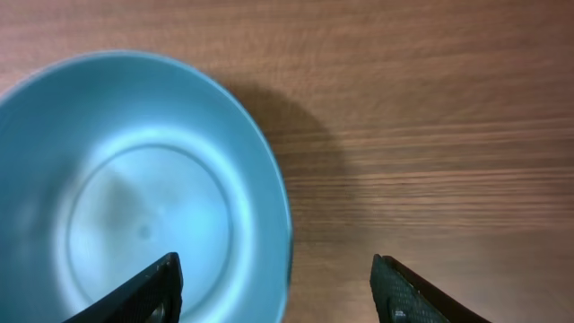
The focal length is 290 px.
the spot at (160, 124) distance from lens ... 0.19 meters
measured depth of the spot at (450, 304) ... 0.06 meters
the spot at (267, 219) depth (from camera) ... 0.17 meters
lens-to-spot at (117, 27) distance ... 0.22 meters
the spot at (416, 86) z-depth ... 0.19 meters
